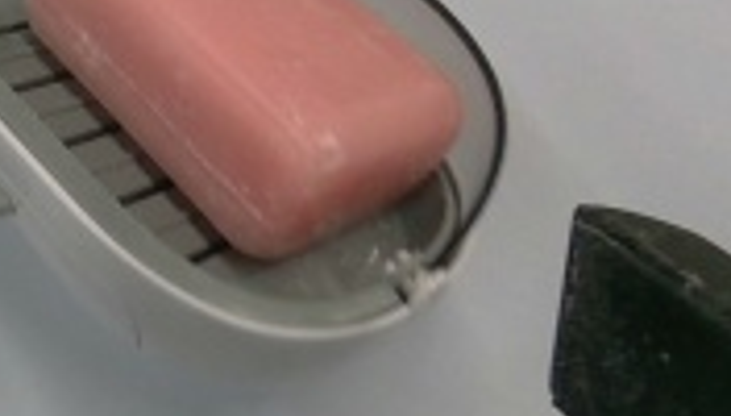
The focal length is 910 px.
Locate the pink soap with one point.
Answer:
(238, 68)

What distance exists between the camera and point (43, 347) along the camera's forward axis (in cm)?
18.6

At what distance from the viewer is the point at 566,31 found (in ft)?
0.812

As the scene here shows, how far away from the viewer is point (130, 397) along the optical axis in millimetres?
183

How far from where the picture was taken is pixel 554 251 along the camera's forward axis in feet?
0.701

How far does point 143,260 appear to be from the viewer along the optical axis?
143 millimetres

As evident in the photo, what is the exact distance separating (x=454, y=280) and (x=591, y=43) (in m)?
0.080

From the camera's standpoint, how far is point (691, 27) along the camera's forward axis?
25.3 cm

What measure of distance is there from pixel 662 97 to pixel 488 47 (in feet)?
0.142

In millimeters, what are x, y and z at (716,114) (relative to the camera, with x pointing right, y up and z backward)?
(83, 23, -239)

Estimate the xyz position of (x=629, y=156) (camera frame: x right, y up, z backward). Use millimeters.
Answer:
(61, 12, -230)

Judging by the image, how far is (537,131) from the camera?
0.754ft

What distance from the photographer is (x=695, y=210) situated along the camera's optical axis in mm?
224
